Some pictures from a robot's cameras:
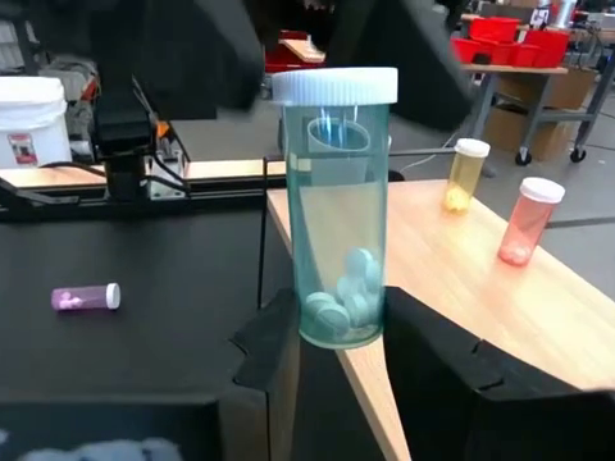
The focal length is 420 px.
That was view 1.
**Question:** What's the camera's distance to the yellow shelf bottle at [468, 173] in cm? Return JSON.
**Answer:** {"answer_cm": 35.4}

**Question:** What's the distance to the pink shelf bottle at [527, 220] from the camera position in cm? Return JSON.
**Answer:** {"answer_cm": 29.3}

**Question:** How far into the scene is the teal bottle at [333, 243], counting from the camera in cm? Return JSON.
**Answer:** {"answer_cm": 9.6}

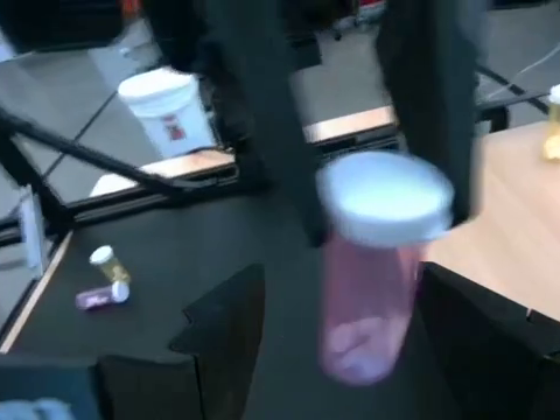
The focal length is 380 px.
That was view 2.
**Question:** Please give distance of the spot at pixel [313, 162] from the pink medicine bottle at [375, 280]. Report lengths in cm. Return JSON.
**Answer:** {"answer_cm": 2.9}

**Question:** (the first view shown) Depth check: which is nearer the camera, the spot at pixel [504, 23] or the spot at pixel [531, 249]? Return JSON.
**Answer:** {"answer": "spot at pixel [531, 249]"}

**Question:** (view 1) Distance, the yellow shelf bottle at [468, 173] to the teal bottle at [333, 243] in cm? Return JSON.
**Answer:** {"answer_cm": 29.3}

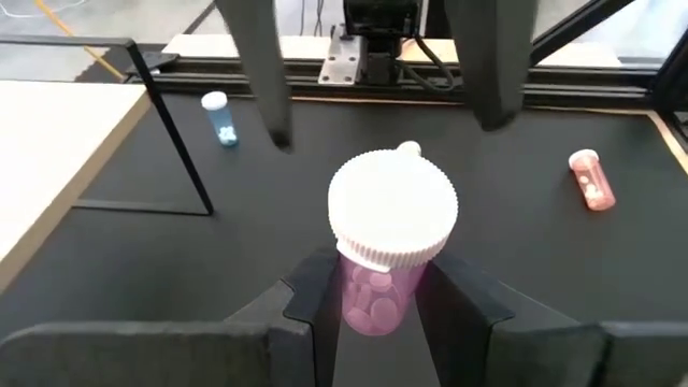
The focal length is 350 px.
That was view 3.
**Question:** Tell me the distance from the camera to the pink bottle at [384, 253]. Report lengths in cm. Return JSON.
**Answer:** {"answer_cm": 6.6}

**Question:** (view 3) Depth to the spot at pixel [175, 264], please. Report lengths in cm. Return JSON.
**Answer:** {"answer_cm": 32.9}

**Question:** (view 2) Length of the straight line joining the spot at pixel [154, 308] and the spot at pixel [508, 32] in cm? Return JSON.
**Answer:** {"answer_cm": 382.7}

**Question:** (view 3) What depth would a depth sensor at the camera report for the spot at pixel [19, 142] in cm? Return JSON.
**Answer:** {"answer_cm": 22.4}

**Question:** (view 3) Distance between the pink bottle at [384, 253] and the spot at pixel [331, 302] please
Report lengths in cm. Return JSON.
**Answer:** {"answer_cm": 2.1}

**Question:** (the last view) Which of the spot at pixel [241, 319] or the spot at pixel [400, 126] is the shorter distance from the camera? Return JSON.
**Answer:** {"answer": "spot at pixel [241, 319]"}

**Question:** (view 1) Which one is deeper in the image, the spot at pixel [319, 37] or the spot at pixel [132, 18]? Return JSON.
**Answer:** {"answer": "spot at pixel [319, 37]"}

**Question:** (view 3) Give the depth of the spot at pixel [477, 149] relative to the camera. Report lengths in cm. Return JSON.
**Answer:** {"answer_cm": 40.8}

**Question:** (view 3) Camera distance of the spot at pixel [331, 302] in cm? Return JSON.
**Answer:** {"answer_cm": 7.9}

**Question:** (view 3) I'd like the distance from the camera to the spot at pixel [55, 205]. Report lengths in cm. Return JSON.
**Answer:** {"answer_cm": 19.1}

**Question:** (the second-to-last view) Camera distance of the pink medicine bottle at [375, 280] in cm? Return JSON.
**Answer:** {"answer_cm": 8.3}

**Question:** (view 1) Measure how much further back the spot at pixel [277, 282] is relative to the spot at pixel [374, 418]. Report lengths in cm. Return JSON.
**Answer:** {"answer_cm": 30.5}

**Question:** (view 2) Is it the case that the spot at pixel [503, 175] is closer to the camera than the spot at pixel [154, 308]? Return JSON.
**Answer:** {"answer": true}

